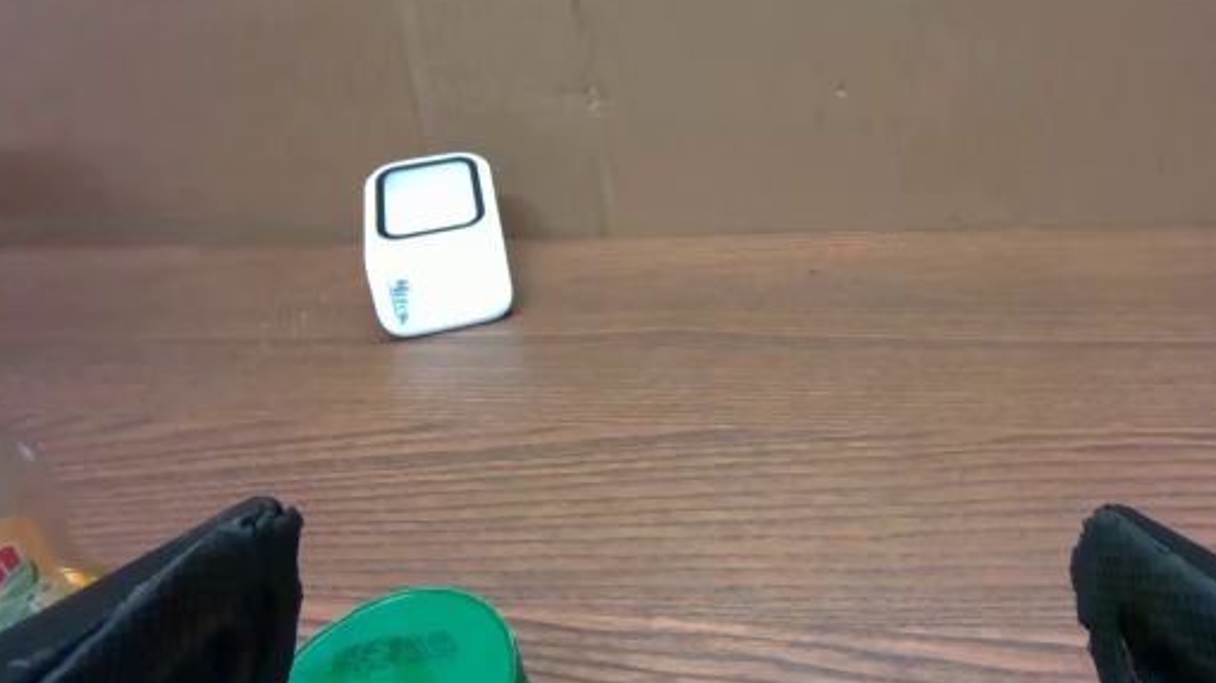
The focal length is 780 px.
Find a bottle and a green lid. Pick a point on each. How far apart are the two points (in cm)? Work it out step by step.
Bottle: pixel (15, 567), depth ≈ 22.7 cm
Green lid: pixel (424, 641), depth ≈ 20.7 cm
Gap across the image ≈ 12.8 cm
Depth gap = 22.7 − 20.7 = 2.0 cm
Straight-line distance = √(gap across the image² + depth gap²) = √(12.8² + 2.0²) = 13.0 cm
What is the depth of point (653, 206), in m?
0.639
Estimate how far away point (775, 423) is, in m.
0.414
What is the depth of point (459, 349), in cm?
50.5
